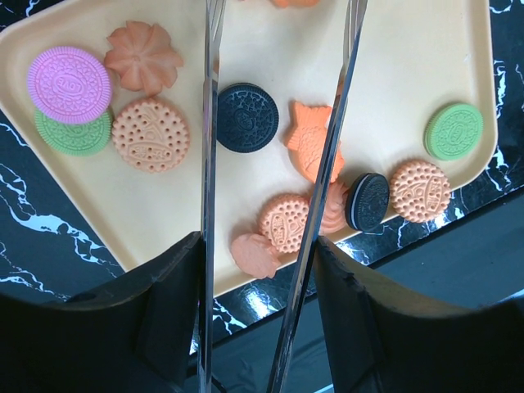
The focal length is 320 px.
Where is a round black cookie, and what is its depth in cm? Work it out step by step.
Position in the image: (248, 112)
Endpoints: (248, 83), (248, 152)
Span in pixels = 152 - 83 = 69 px
True span: about 4.5 cm
Depth = focal length * true span / span in pixels = 320 * 4.5 / 69 = 20.9 cm
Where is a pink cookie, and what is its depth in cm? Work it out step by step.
Position in the image: (68, 82)
Endpoints: (69, 47), (69, 124)
Span in pixels = 124 - 47 = 77 px
True span: about 4.4 cm
Depth = focal length * true span / span in pixels = 320 * 4.4 / 77 = 18.3 cm
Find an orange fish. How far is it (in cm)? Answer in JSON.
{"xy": [308, 135], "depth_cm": 22.1}
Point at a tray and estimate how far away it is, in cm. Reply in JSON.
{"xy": [424, 55], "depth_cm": 22.6}
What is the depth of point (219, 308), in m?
0.29
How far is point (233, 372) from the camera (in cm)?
32.1
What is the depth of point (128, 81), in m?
0.19
